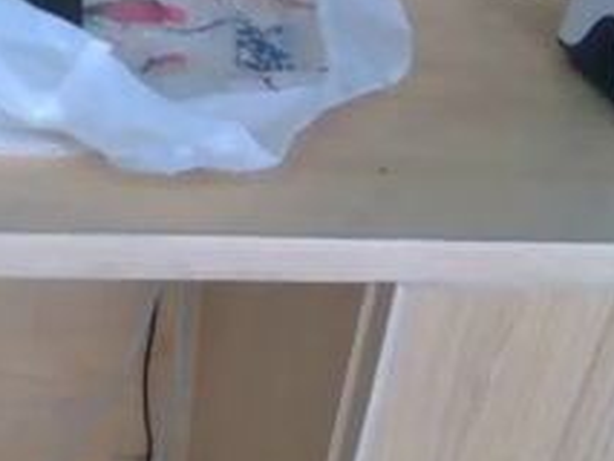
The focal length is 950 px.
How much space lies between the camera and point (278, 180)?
1.255ft

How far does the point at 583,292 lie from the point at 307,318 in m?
0.141

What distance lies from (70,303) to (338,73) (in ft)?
1.811

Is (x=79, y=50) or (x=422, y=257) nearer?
(x=79, y=50)

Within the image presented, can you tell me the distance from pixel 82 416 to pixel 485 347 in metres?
0.670

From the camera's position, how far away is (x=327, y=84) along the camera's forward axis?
40.5 centimetres

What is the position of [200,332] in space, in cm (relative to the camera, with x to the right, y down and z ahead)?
(-9.7, 9.4, 85.3)

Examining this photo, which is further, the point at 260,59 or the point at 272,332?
the point at 272,332

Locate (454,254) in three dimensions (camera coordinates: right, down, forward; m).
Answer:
(0.054, 0.010, 0.359)

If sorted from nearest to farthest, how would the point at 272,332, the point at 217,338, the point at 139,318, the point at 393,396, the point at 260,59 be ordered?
the point at 393,396
the point at 260,59
the point at 272,332
the point at 217,338
the point at 139,318

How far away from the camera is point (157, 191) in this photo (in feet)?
1.188

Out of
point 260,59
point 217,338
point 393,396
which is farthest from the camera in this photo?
point 217,338

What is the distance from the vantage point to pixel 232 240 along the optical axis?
34.0 cm

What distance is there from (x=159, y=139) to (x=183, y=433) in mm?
681

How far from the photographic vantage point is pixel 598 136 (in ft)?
1.505

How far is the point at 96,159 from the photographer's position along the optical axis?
377 mm

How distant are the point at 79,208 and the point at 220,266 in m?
0.056

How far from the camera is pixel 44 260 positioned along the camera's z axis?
1.082 ft

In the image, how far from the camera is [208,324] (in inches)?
31.36

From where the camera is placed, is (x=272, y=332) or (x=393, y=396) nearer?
(x=393, y=396)

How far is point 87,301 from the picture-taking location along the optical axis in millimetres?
896

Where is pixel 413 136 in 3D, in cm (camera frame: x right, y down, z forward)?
(4.6, -4.0, 43.4)

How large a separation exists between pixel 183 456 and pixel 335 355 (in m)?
0.596
